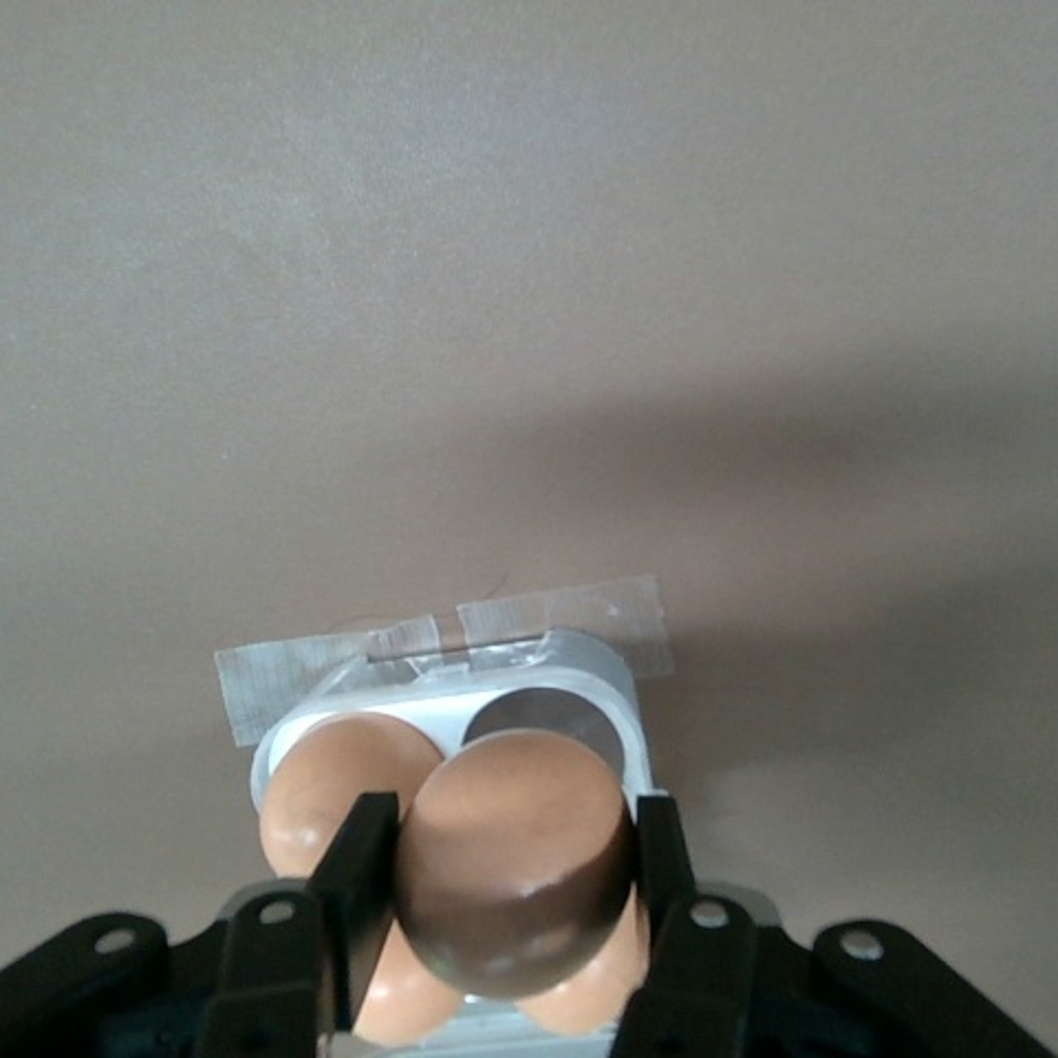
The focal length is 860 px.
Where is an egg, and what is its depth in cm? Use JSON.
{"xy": [514, 860], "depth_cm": 13.4}
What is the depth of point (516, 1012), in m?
0.260
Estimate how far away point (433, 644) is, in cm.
24.5
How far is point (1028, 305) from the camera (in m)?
0.215
